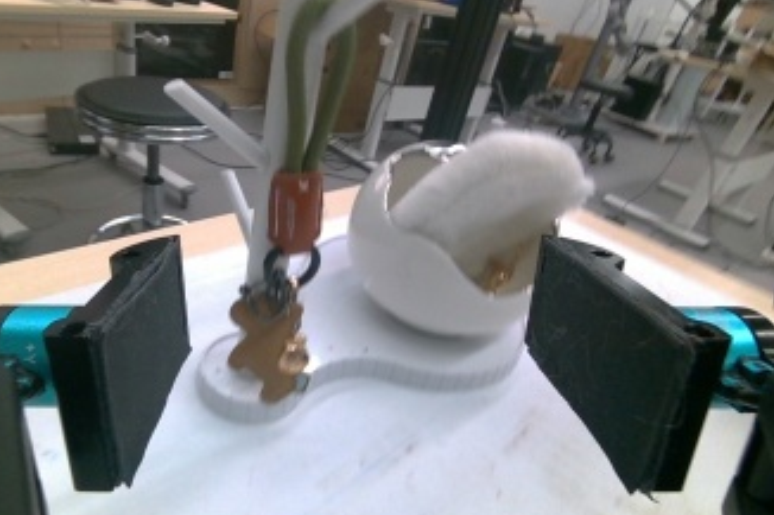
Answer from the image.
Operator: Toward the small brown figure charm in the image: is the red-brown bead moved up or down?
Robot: down
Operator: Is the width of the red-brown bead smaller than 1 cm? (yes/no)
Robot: no
